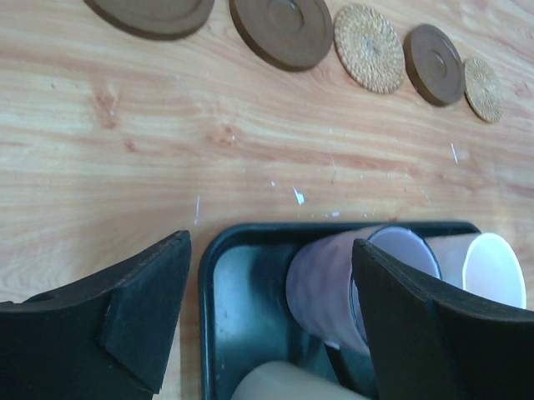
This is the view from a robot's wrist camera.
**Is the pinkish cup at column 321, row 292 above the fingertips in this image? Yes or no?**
no

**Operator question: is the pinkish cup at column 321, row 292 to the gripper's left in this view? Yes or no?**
no

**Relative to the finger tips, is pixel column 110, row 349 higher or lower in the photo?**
lower

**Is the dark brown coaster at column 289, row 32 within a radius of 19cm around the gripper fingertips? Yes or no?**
no

